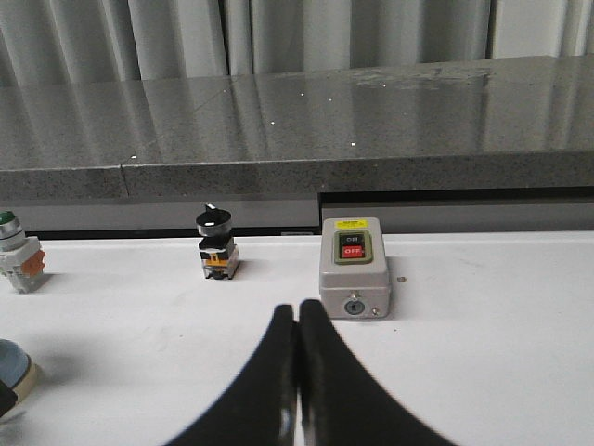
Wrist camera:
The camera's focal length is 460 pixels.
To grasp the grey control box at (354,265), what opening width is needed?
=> 2.2 in
